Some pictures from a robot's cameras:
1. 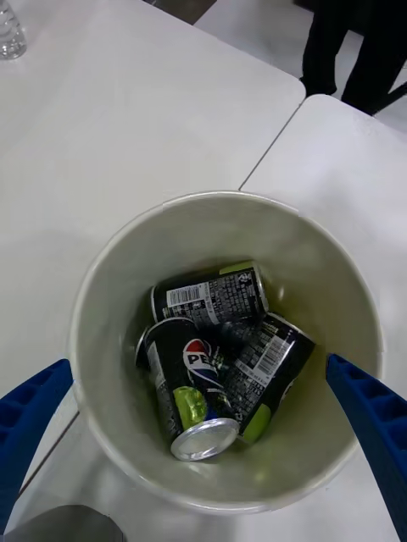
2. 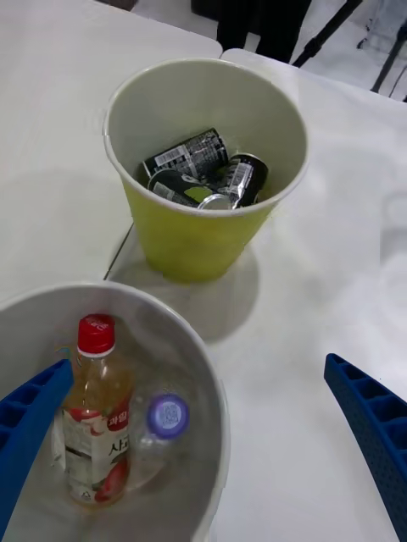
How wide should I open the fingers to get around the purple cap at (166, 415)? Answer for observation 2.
30 millimeters
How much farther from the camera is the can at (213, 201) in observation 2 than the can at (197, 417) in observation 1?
105 millimeters
